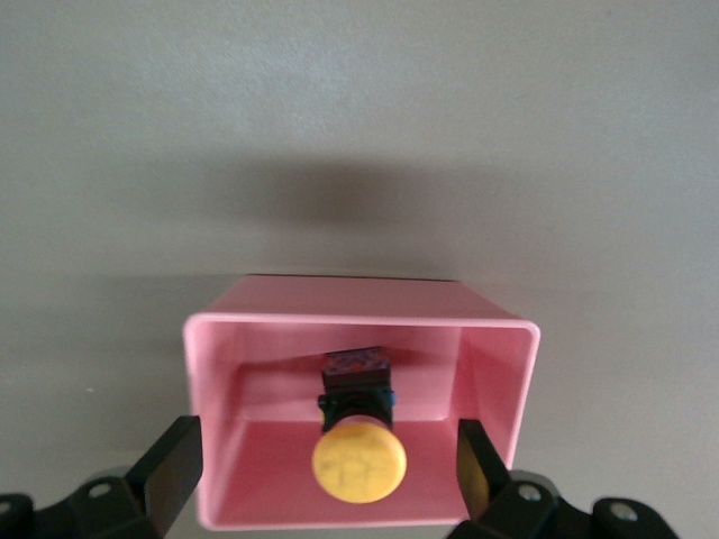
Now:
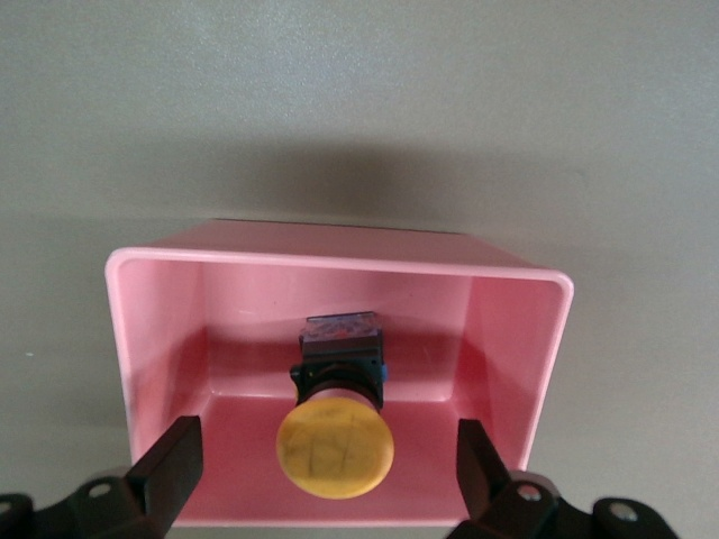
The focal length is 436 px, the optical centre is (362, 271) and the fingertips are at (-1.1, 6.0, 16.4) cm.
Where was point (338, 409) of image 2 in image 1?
[361, 432]
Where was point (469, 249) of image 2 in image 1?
[458, 300]
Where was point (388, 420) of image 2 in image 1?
[400, 438]
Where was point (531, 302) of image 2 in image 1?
[508, 344]
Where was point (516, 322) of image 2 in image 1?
[498, 358]
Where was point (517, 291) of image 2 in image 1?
[498, 333]
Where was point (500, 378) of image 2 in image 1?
[487, 402]
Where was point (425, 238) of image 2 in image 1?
[423, 289]
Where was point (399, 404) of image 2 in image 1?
[406, 424]
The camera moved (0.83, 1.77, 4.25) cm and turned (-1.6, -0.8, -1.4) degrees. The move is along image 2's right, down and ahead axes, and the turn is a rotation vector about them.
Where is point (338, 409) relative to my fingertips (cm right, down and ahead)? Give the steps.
In image 1: (361, 432)
Lens distortion: small
Corrected for the turn = (361, 432) rotated by (1.6, 0.8, 1.4) degrees = (363, 418)
Parallax in x = 363 - 338 = 25 px
Pixels from centre = 363 - 362 = 1 px
Depth = (focal length · move right - pixels from centre · move ahead) / parallax = (436 · 0.83 - 1 · 4.25) / 25 = (361.88 - 4.25) / 25 = 357.63 / 25 = 14.3 cm
Right of the camera = (x - centre x) · depth / focal length = (338 - 362) · 14.3 / 436 = -0.8 cm
Down from the camera = (y - centre y) · depth / focal length = (409 - 271) · 14.3 / 436 = 4.5 cm
Offset = (right, down, depth) - fingertips = (-0.8, 4.5, 14.3) - (-1.1, 6.0, 16.4) = (0.3, -1.5, -2.1) cm
Between the fingers? maybe
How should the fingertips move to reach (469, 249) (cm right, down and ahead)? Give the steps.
In image 1: (458, 300)
Lens distortion: small
Corrected for the turn = (458, 300) rotated by (1.6, 0.8, 1.4) degrees = (464, 290)
Parallax in y = 290 - 249 = 41 px
Pixels from centre = 290 - 271 = 19 px
Depth = (focal length · move down - pixels from centre · move ahead) / parallax = (436 · 1.77 - 19 · 4.25) / 41 = (771.72 - 80.75) / 41 = 690.97 / 41 = 16.9 cm
Right of the camera = (x - centre x) · depth / focal length = (469 - 362) · 16.9 / 436 = 4.1 cm
Down from the camera = (y - centre y) · depth / focal length = (249 - 271) · 16.9 / 436 = -0.9 cm
Offset = (right, down, depth) - fingertips = (4.1, -0.9, 16.9) - (-1.1, 6.0, 16.4) = (5.2, -6.9, 0.5) cm
Between the fingers? no
